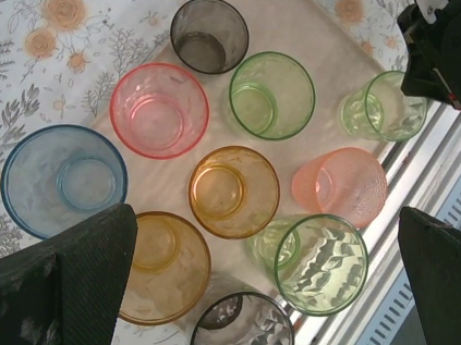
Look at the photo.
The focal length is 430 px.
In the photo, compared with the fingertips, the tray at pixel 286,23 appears higher.
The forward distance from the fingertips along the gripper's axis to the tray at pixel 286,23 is 363 mm.
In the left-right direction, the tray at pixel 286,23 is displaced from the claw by 22 mm right.
